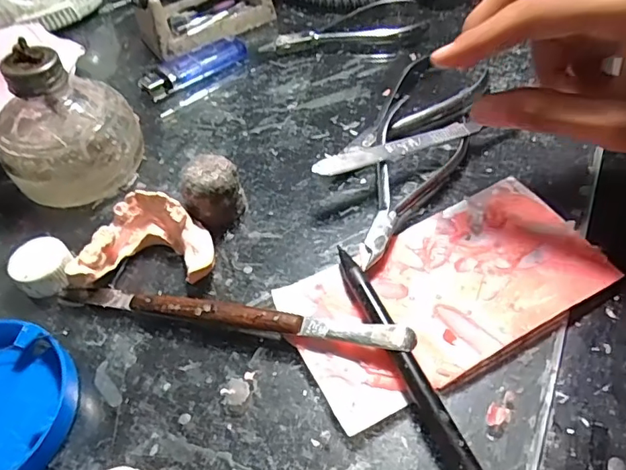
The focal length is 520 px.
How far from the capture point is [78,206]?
0.981 ft

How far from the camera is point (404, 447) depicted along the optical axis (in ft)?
0.661

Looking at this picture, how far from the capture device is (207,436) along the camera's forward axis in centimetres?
21.1

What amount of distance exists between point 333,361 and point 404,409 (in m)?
0.035

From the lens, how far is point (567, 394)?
0.683 ft

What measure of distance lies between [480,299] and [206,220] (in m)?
0.142

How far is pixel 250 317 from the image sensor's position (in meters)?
0.230

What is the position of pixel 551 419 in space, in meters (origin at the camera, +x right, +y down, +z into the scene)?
(0.093, 0.072, 0.203)

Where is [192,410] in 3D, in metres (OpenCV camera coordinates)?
(-0.051, 0.074, 0.218)

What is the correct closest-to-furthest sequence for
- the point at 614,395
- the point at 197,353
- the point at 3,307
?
the point at 614,395 → the point at 197,353 → the point at 3,307

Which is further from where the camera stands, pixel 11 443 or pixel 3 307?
pixel 3 307

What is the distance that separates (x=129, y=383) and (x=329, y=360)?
3.50 inches

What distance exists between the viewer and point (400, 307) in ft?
0.770

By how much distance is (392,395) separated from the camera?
0.211m

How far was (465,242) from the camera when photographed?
0.830 feet

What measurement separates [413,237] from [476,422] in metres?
0.093

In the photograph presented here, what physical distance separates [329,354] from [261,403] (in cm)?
3.5

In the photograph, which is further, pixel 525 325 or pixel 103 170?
pixel 103 170

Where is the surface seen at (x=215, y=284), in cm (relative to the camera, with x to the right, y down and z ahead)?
(-4.9, 2.5, 25.8)

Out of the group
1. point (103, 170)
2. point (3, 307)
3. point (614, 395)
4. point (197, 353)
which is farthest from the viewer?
point (103, 170)

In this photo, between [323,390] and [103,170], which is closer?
[323,390]

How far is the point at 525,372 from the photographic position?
0.214m

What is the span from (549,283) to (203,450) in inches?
6.50
